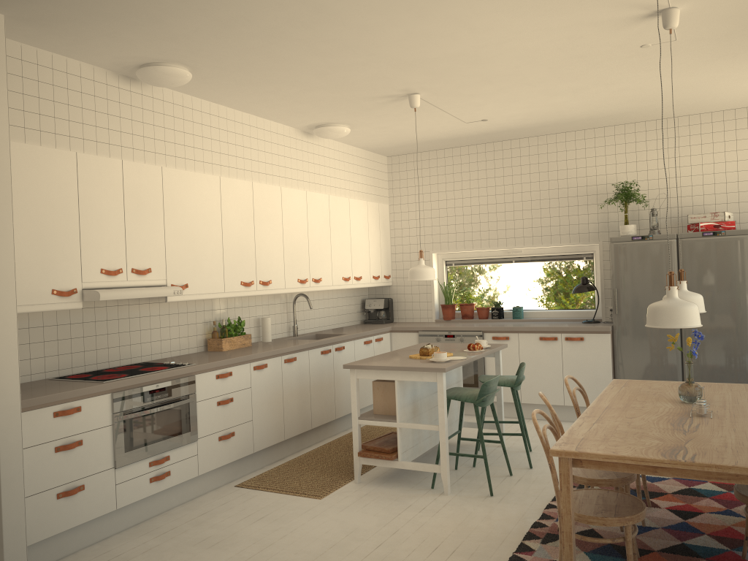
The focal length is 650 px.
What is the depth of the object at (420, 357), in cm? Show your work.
Edges: (409, 356), (453, 355)
Actual size ≈ 33.2 cm
Apparent size = √((453 - 409)² + (356 - 355)²) = 44 px
Depth = focal length × actual size / apparent size = 650 × 33.2 / 44 = 490.5 cm
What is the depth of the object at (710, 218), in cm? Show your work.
Edges: (687, 218), (733, 215)
Actual size ≈ 41.2 cm
Apparent size = √((733 - 687)² + (218 - 215)²) = 46 px
Depth = focal length × actual size / apparent size = 650 × 41.2 / 46 = 582.2 cm
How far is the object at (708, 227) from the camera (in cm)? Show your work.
Edges: (687, 228), (735, 225)
Actual size ≈ 43.8 cm
Apparent size = √((735 - 687)² + (228 - 225)²) = 48 px
Depth = focal length × actual size / apparent size = 650 × 43.8 / 48 = 593.1 cm
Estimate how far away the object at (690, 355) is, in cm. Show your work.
Edges: (693, 329), (693, 403)
Actual size ≈ 38.9 cm
Apparent size = 403 - 329 = 74 px
Depth = focal length × actual size / apparent size = 650 × 38.9 / 74 = 341.7 cm
